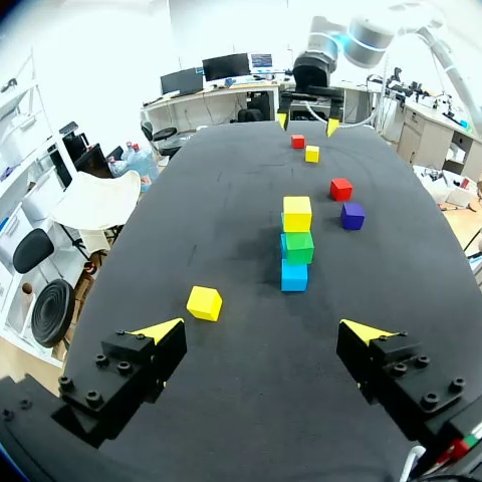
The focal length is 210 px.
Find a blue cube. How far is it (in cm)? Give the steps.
Location: (294, 273)
Edges: (281, 275), (307, 275)
Apparent size = 307 - 281 = 26 px
Physical size ~ 3.1 cm
Distance from the camera = focal length * physical size / apparent size = 210 * 3.1 / 26 = 25.0 cm
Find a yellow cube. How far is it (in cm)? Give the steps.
Location: (205, 300)
Edges: (188, 298), (220, 308)
Apparent size = sqrt((220 - 188)**2 + (308 - 298)**2) = 34 px
Physical size ~ 3.9 cm
Distance from the camera = focal length * physical size / apparent size = 210 * 3.9 / 34 = 24.1 cm
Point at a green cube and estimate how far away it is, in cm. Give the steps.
Location: (298, 241)
Edges: (300, 233), (300, 264)
Apparent size = 264 - 233 = 31 px
Physical size ~ 3.6 cm
Distance from the camera = focal length * physical size / apparent size = 210 * 3.6 / 31 = 24.4 cm
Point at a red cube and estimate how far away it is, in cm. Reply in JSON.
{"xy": [341, 188], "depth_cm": 35.1}
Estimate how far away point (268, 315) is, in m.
0.25
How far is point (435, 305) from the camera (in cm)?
21.8
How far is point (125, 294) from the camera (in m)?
0.27
